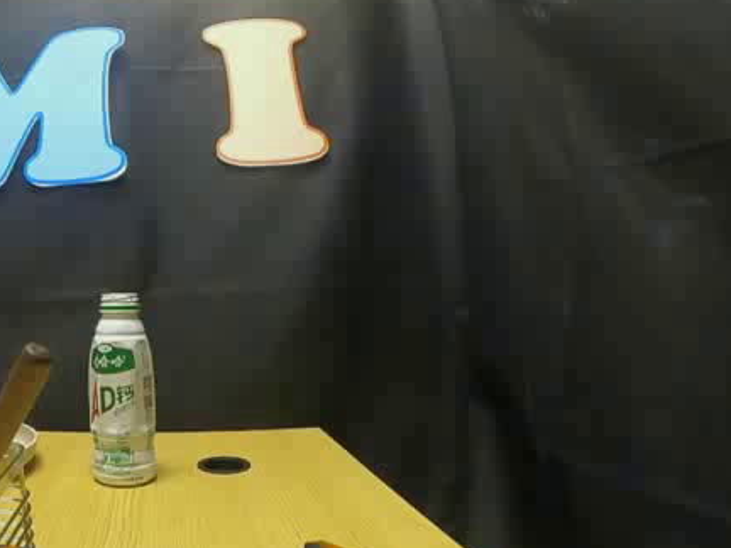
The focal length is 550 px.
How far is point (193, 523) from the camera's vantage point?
355 millimetres

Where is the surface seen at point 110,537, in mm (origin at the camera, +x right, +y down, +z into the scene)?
(-162, 206, 307)

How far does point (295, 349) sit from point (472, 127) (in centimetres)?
46.2

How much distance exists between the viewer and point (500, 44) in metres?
0.750

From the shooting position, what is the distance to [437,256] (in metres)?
0.838

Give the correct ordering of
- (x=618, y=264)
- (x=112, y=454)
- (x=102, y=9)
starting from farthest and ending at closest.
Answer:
(x=102, y=9) > (x=618, y=264) > (x=112, y=454)

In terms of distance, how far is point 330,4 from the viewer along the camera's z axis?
0.859 metres

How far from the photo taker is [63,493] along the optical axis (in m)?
0.380

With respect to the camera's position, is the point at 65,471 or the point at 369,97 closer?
the point at 65,471

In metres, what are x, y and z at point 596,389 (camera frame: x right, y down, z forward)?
(0.284, 0.140, 0.608)

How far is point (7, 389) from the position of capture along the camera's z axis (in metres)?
0.170

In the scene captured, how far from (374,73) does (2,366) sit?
75.5 cm

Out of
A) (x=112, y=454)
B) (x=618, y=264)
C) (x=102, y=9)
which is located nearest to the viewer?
(x=112, y=454)

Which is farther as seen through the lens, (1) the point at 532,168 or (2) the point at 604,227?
(1) the point at 532,168

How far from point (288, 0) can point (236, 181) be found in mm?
399

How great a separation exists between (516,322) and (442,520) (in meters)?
0.361

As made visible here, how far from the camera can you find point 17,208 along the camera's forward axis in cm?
63.5

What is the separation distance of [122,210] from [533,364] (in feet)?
1.943

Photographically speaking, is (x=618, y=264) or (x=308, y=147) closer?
(x=618, y=264)

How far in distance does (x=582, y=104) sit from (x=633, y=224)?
18.2 centimetres

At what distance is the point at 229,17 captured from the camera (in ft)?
2.592

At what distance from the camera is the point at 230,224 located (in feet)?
2.434

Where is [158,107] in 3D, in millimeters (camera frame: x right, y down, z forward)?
(-277, -283, 727)
